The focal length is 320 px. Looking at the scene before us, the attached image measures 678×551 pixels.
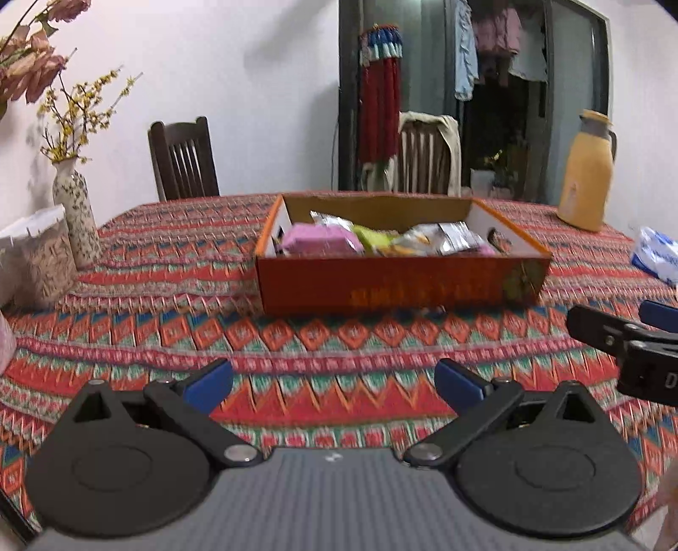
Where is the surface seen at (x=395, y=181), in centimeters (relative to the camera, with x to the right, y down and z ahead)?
(33.8, -56.2, 167.5)

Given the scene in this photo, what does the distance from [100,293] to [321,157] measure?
1780 mm

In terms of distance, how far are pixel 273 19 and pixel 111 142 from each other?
5.065ft

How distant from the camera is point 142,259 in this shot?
1.448 ft

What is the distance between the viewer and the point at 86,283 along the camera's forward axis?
379mm

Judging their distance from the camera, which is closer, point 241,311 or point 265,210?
point 241,311

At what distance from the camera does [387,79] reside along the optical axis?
1.343 metres

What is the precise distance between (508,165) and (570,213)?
3566mm

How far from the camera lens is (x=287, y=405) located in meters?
0.227

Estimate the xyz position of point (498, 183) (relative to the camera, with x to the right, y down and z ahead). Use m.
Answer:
(2.087, -1.259, 3.514)

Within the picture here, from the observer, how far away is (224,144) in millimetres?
1435

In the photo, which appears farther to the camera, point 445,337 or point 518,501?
point 445,337

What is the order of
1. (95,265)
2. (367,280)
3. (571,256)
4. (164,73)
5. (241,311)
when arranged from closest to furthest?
(367,280) → (241,311) → (95,265) → (571,256) → (164,73)

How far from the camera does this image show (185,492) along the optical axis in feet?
0.141

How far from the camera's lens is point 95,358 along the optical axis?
25.1 centimetres

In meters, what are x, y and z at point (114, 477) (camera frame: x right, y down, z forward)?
(-0.042, 0.037, 0.041)

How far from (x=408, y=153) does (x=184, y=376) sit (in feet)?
5.515

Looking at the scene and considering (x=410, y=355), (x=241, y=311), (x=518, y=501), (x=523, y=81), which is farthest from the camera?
(x=523, y=81)

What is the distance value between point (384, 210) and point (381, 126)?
3.931ft

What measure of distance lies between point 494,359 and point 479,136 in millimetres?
3826

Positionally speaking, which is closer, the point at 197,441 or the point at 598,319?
the point at 197,441

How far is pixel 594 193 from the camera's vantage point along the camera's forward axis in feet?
1.875

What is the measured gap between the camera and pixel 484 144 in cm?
329.5
